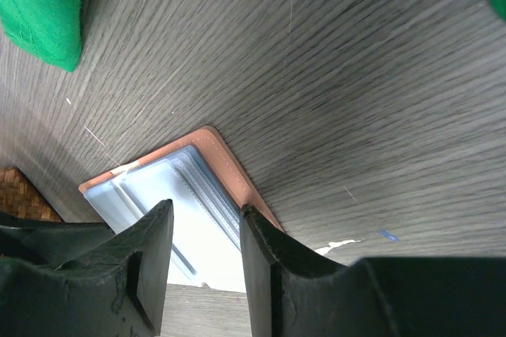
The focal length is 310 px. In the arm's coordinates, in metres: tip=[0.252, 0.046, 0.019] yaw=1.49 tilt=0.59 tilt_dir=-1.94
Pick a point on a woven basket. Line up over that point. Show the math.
Woven basket: at (2, 188)
Spot straight below the gripper: (212, 200)
Offset right in the picture ≈ -0.226 m
Offset up in the picture ≈ -0.093 m, after correcting for the viewing angle (in raw pixels, the point is above the landing spot)
Picture right, in the arm's axes = (cos(yaw), sin(yaw)) = (cos(1.49), sin(1.49)) = (0.081, 0.997)
Picture up, in the arm's axes = (-sin(yaw), cos(yaw)) = (-0.997, 0.081)
Move = offset right · picture right + offset up · picture up = -0.226 · (0.081, 0.997) + (-0.093) · (-0.997, 0.081) = (0.074, -0.233) m
Goal = tip + move = (0.252, 0.046) + (0.074, -0.233) = (0.326, -0.187) m
Distance to move = √(0.074² + (-0.233)²) = 0.244 m
Lined up before moving (within 0.02 m)? 0.244 ≥ 0.02, so no
